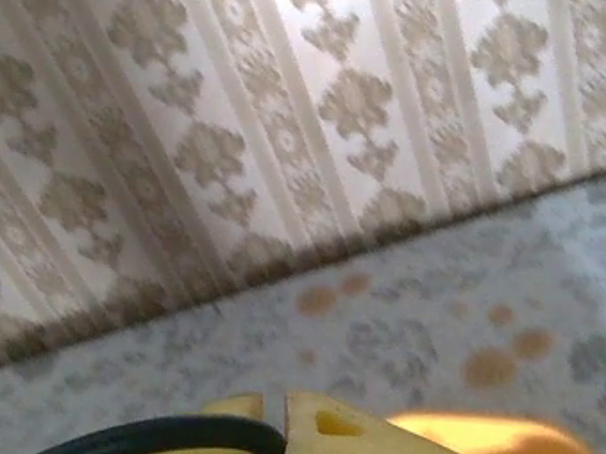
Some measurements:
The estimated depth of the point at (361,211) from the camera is 0.70 m.
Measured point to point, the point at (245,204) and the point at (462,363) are 0.25 m apart.
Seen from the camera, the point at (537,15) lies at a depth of 0.59 m.
